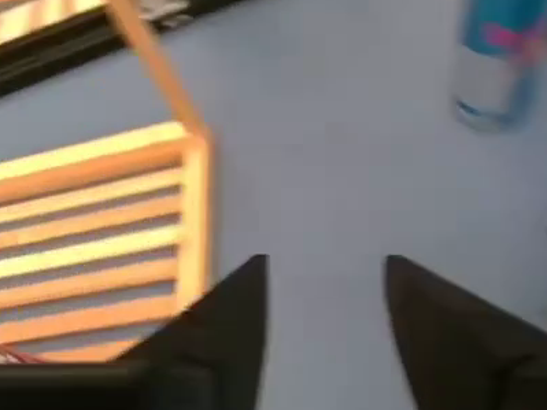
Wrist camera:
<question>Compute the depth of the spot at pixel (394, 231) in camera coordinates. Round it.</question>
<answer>30 cm.</answer>
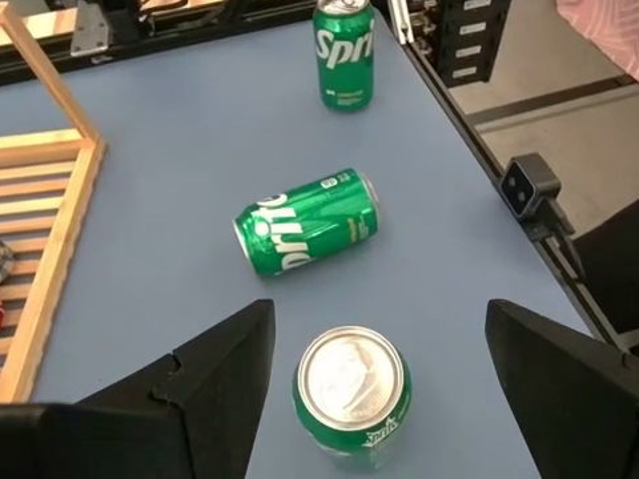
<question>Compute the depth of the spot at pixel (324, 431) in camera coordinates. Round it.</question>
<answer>22 cm.</answer>
